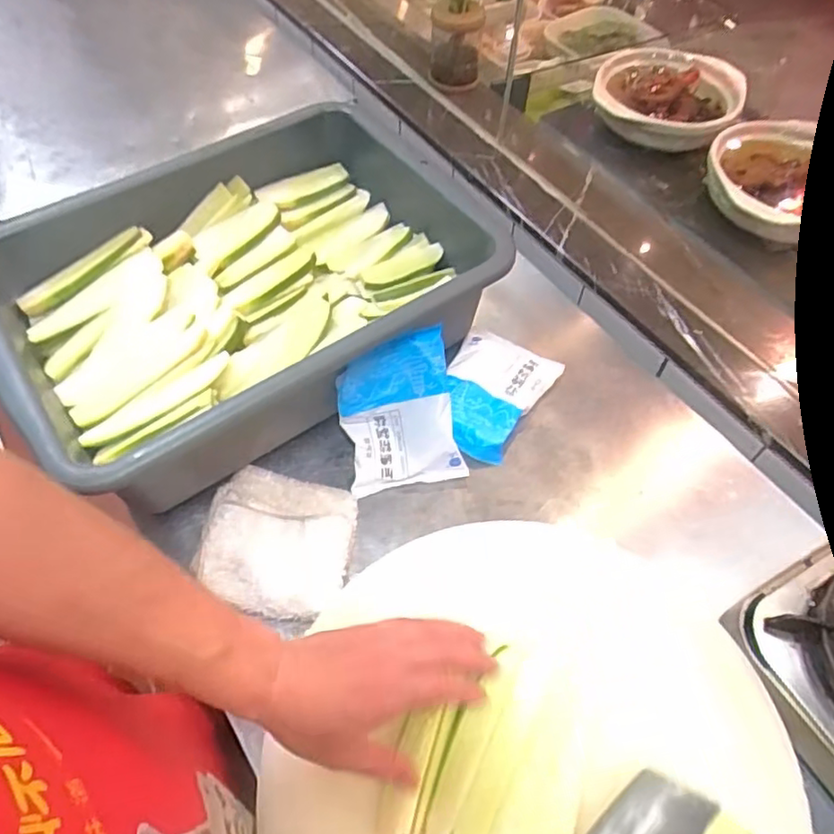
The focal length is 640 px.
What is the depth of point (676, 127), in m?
1.058
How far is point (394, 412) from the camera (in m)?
0.666
